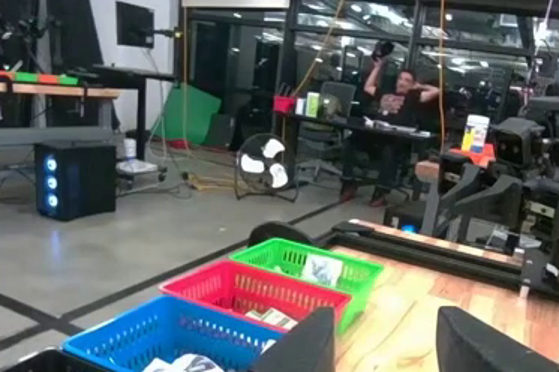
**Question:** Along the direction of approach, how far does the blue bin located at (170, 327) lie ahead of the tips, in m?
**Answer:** 0.283 m from the fingertips.

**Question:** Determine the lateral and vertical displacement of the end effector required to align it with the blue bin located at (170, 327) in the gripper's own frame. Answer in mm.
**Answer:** It's 166 mm to the left and 158 mm down.

